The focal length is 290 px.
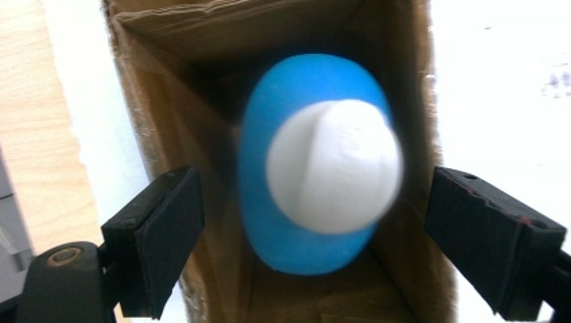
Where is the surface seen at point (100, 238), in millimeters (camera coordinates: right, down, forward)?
(-184, 76, 289)

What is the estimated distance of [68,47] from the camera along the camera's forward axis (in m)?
0.249

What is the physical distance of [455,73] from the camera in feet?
0.839

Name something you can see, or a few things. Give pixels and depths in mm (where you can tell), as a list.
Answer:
- blue-and-white ball (317,167)
- box (167,101): 127 mm

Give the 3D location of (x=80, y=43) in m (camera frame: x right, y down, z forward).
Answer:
(-0.176, -0.101, 0.248)

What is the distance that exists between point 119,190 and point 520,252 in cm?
29.5

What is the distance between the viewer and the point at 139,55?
11.0 centimetres

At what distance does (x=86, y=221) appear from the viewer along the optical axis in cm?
28.5

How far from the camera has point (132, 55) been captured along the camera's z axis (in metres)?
0.104

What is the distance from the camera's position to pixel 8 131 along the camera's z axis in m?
0.270

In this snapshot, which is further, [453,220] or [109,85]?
[109,85]

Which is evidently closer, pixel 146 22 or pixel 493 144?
pixel 146 22

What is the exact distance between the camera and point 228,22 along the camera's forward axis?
123mm

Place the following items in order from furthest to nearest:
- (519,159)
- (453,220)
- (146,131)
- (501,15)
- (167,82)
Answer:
1. (519,159)
2. (501,15)
3. (167,82)
4. (146,131)
5. (453,220)

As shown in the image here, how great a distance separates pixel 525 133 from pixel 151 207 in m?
0.323

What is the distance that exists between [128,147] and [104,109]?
0.126 ft

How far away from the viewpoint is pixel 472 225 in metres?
0.074

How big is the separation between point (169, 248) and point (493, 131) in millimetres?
296
